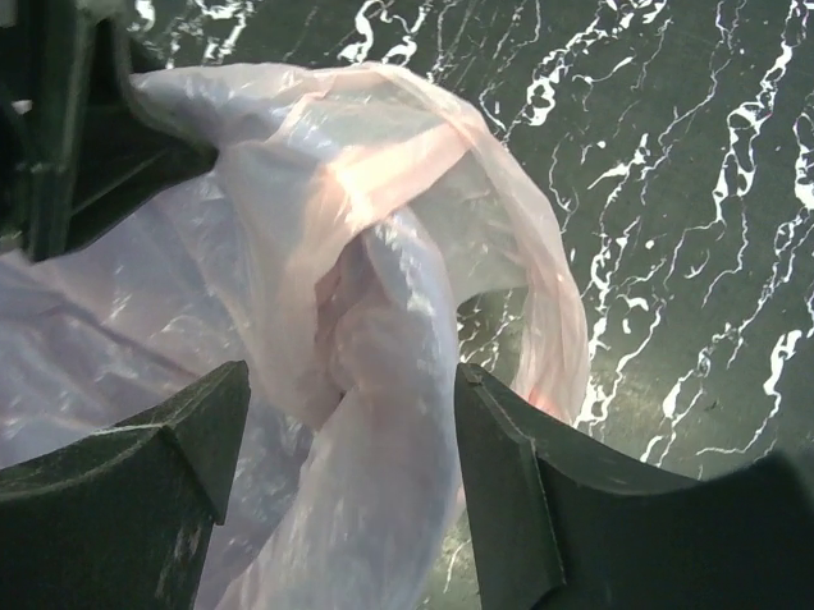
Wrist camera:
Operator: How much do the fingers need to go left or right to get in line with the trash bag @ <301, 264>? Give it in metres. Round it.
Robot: I'd say 0.02 m to the left.
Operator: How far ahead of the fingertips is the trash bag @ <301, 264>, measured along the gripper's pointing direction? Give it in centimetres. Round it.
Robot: 6 cm.
